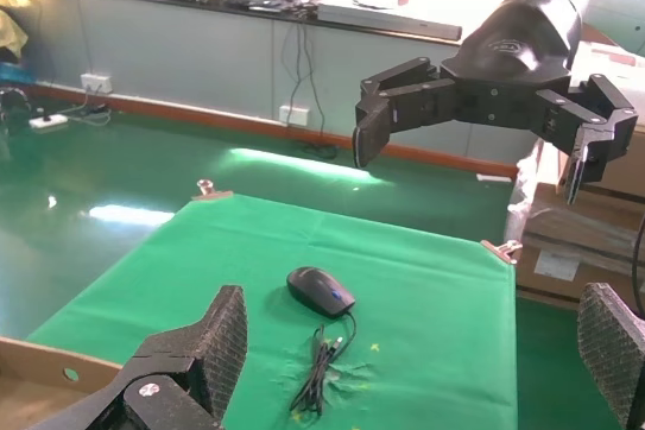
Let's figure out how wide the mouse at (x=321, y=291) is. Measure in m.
0.055 meters

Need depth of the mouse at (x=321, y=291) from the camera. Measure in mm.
713 millimeters

